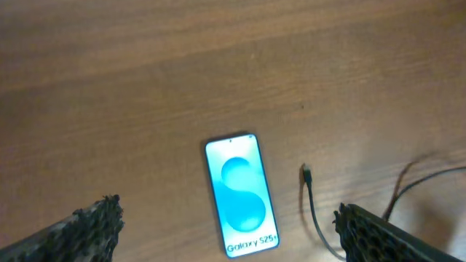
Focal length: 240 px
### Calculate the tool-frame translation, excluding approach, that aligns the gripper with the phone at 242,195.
0.012 m to the right, then 0.148 m down.

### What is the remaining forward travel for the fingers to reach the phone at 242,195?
About 0.180 m.

